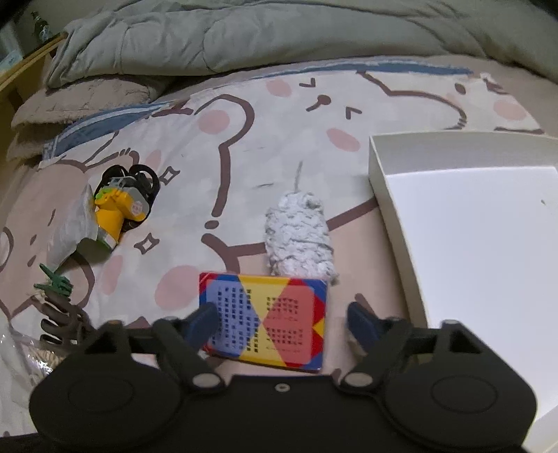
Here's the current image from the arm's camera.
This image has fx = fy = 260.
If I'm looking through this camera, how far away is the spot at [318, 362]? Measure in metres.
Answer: about 0.150 metres
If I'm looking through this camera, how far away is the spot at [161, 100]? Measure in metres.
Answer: about 0.489 metres
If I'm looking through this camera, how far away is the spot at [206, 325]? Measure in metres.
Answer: about 0.130 metres
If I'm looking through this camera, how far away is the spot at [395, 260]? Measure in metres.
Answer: about 0.193 metres
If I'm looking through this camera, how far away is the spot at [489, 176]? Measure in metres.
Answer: about 0.214 metres
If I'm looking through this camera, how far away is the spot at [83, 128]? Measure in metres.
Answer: about 0.382 metres
